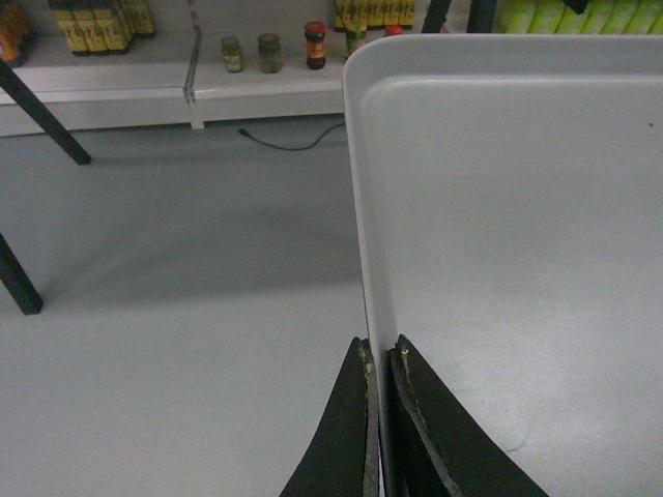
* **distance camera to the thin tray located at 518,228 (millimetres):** 133
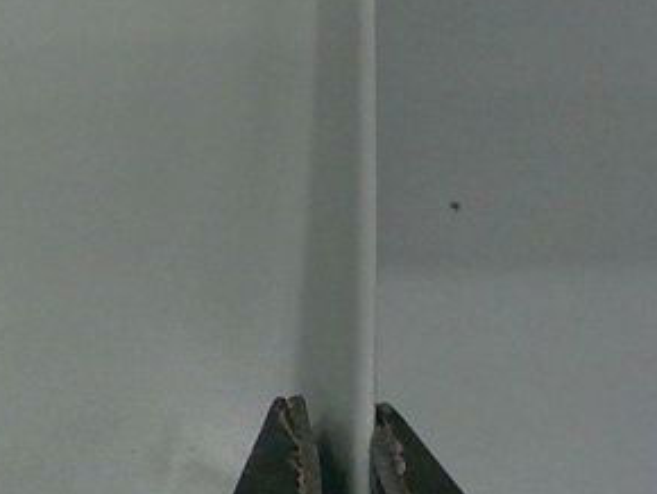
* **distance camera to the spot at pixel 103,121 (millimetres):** 133
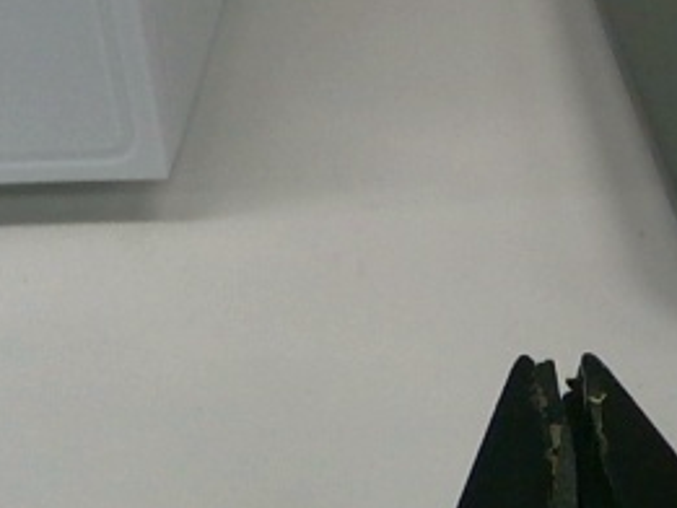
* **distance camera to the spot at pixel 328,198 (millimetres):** 278
